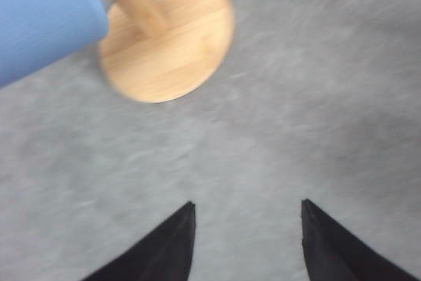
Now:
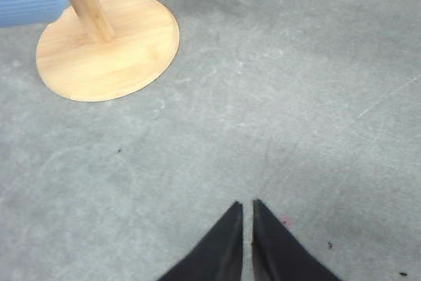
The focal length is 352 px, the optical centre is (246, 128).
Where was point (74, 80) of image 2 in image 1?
[136, 82]
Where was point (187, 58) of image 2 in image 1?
[242, 46]
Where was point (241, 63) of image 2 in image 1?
[300, 50]
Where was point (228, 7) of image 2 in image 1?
out of view
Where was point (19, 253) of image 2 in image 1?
[112, 250]
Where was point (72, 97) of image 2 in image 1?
[136, 99]
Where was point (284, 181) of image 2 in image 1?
[345, 194]
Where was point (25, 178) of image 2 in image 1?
[108, 181]
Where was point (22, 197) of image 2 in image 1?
[108, 199]
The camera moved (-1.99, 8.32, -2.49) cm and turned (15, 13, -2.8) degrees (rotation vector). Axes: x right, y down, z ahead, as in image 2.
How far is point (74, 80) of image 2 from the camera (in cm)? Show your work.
In image 1: (136, 82)
Lens distortion: small
Without the rotation = (136, 82) rotated by (-15, -13, 2.8) degrees = (40, 167)
Disparity in y = 167 − 80 = 87 px
Pixels from centre = 167 − 128 = 39 px
Depth = (focal length × move down − pixels from centre × move ahead) / disparity = (352 × 8.32 − 39 × (-2.49)) / 87 = (2928.64 − (-97.11)) / 87 = 3025.75 / 87 = 34.8 cm
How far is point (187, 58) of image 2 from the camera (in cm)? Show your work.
In image 1: (242, 46)
Lens distortion: small
Without the rotation = (242, 46) rotated by (-15, -13, 2.8) degrees = (163, 137)
Disparity in y = 137 − 58 = 79 px
Pixels from centre = 137 − 128 = 9 px
Depth = (focal length × move down − pixels from centre × move ahead) / disparity = (352 × 8.32 − 9 × (-2.49)) / 79 = (2928.64 − (-22.41)) / 79 = 2951.05 / 79 = 37.4 cm
